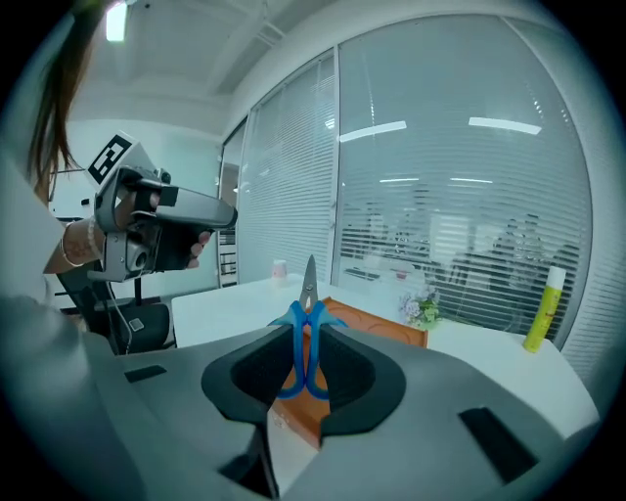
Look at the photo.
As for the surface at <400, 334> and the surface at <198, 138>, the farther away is the surface at <198, 138>.
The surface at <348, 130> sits 558 millimeters from the camera.
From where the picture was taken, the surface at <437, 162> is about 367 millimeters away.
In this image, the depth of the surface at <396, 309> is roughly 453 millimeters.
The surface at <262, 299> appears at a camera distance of 479 millimeters.
